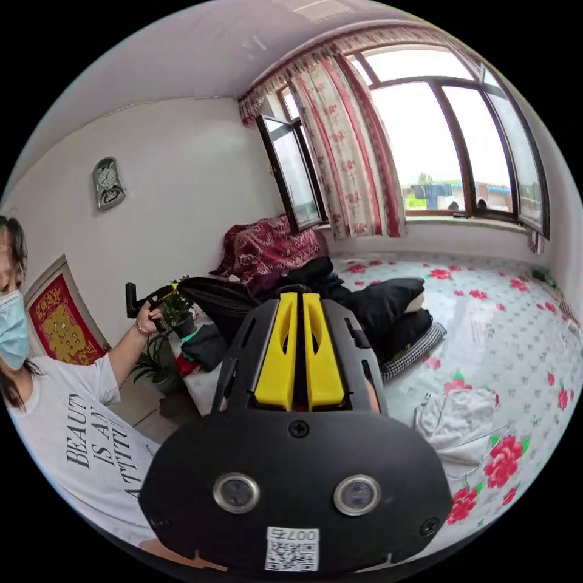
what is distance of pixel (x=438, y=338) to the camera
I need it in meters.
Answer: About 0.648 m from the camera.
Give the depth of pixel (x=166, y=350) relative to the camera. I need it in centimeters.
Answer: 145.4 cm, roughly.
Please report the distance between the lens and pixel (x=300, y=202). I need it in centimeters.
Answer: I'd estimate 206.0 cm.
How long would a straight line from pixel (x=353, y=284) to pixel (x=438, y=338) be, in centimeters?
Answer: Somewhere around 85.9 cm.
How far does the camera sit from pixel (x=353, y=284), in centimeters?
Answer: Estimated at 142.0 cm.
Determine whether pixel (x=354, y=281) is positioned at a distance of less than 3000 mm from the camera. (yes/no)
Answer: Yes.
